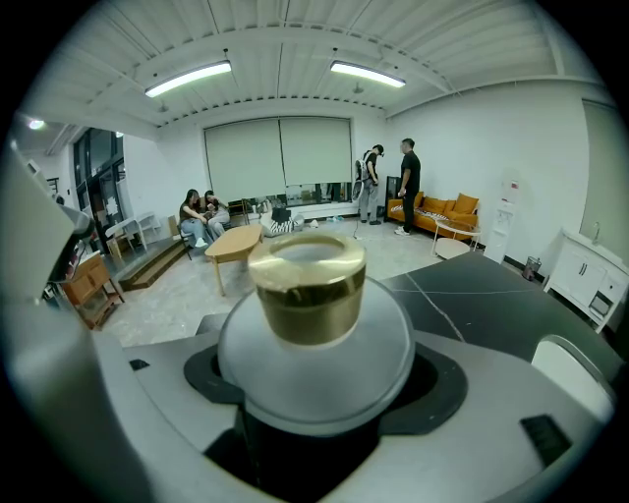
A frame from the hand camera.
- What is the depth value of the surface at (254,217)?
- roughly 11.0 feet
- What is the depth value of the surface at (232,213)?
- roughly 10.4 feet
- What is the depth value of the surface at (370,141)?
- roughly 10.5 feet
